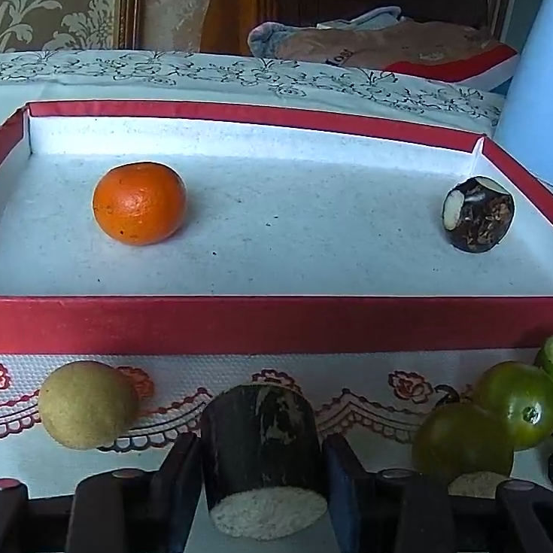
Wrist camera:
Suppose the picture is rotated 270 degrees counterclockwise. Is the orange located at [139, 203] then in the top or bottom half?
top
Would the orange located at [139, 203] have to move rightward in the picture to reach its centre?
yes
